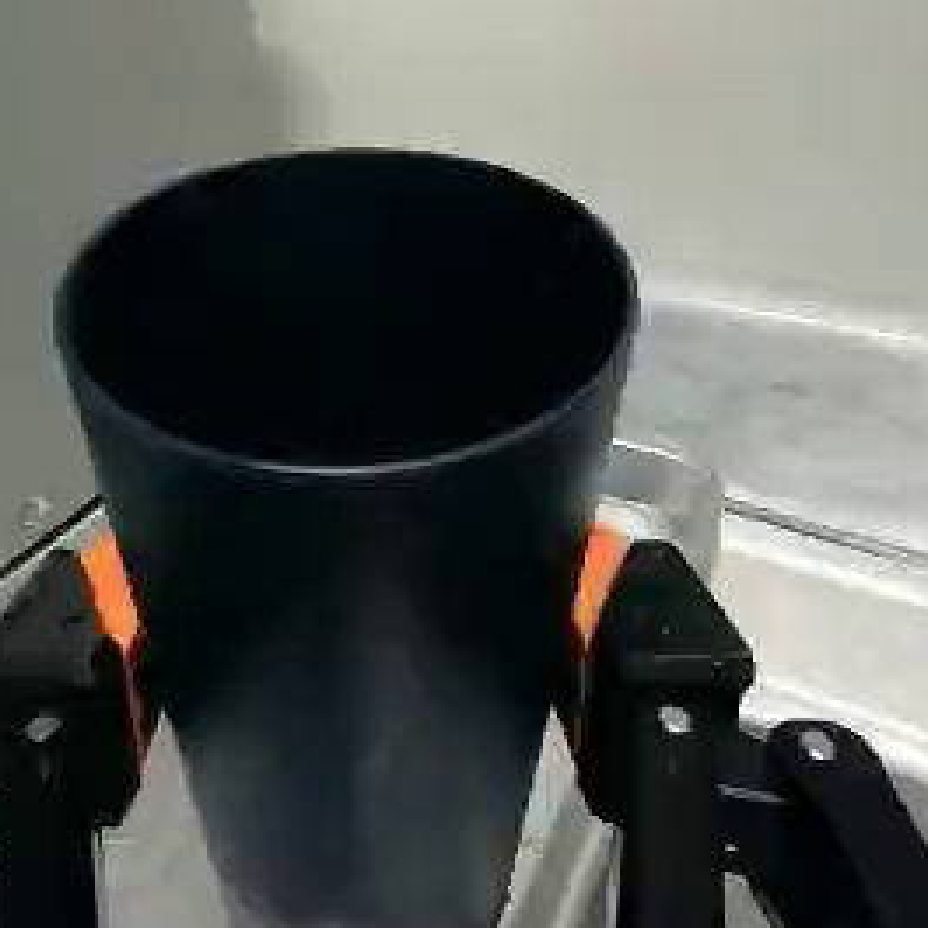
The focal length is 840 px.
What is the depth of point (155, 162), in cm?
34.8
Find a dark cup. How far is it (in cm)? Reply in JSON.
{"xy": [344, 362], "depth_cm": 16.7}
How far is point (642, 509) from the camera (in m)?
0.378
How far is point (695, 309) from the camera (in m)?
0.380
